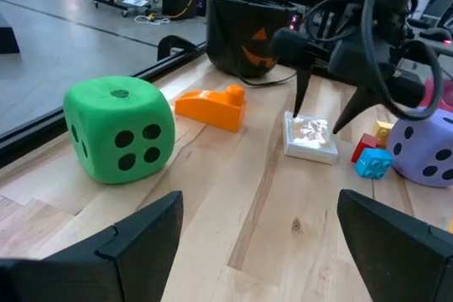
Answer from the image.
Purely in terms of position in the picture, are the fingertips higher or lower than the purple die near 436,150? Lower.
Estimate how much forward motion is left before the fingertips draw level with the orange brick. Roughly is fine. 261 mm.
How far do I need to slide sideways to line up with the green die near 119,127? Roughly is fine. Left 109 mm.
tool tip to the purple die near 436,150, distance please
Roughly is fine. 307 mm.
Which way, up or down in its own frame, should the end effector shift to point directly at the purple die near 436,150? Down.
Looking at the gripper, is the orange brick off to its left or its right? Left.
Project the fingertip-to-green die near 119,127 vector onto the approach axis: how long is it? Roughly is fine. 120 mm.
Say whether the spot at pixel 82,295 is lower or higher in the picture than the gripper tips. Lower.
